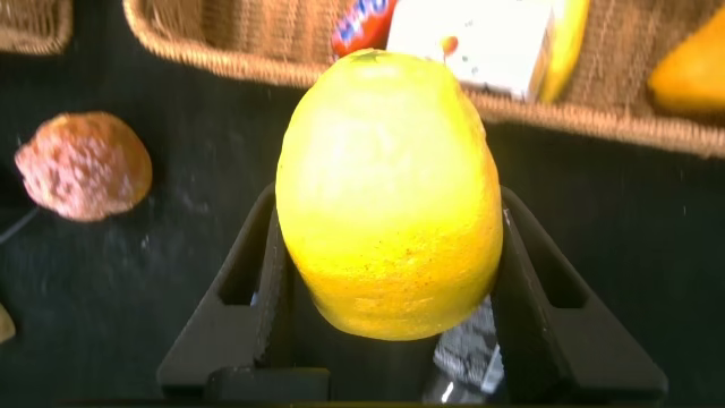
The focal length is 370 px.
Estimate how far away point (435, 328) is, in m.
0.108
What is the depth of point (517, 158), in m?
0.254
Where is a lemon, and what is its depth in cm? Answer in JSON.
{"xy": [389, 194], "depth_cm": 8.3}
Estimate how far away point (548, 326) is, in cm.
8.1
